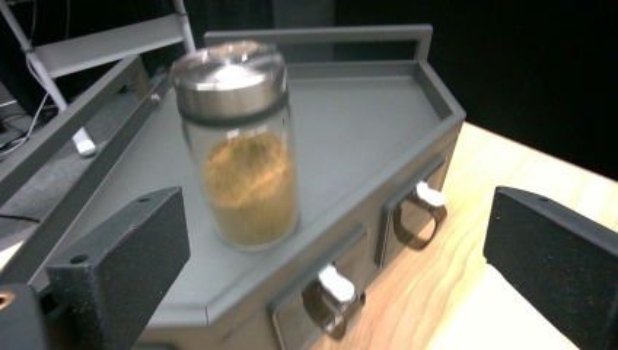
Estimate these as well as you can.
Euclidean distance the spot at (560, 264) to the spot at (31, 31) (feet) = 7.6
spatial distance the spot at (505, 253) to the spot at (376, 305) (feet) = 0.7
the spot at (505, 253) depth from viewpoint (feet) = 0.3
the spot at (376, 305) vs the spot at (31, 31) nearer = spot at (376, 305)
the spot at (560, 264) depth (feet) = 0.2
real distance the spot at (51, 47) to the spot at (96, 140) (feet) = 1.7
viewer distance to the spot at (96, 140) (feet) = 5.7
